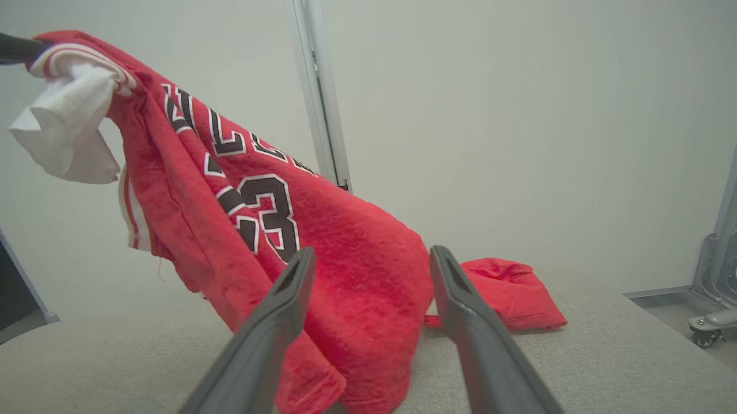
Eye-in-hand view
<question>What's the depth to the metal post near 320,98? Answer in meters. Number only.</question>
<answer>0.661</answer>
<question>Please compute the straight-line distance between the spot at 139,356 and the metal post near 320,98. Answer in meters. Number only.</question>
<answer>0.594</answer>
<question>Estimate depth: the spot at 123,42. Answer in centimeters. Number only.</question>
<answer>60.9</answer>
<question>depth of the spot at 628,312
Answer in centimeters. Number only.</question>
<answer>32.8</answer>
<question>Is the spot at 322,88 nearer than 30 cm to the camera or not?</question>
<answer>no</answer>
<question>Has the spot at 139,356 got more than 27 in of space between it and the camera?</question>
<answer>no</answer>
